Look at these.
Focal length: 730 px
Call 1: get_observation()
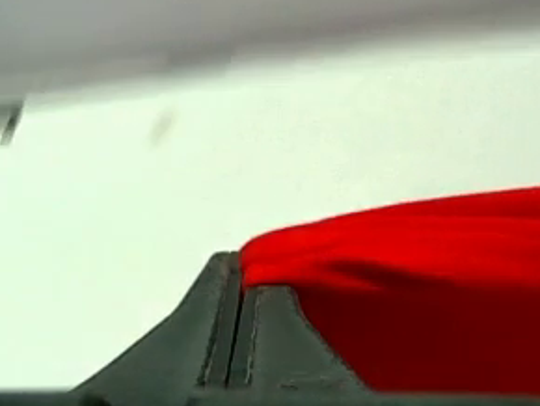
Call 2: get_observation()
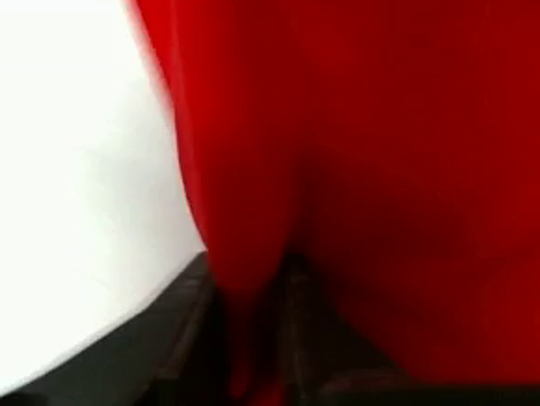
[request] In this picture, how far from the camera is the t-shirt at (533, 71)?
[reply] Estimated at 12.5 cm.
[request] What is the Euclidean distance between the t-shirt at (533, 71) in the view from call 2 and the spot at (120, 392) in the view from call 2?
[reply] Looks like 8.7 cm.
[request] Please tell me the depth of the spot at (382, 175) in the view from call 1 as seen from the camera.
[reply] 68.5 cm, roughly.
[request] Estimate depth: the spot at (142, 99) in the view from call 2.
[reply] That's 16.7 cm.
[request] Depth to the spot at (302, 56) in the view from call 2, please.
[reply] Roughly 13.0 cm.
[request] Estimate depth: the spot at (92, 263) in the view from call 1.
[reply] Roughly 67.0 cm from the viewpoint.
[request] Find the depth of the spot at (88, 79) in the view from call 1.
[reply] I'd estimate 78.2 cm.
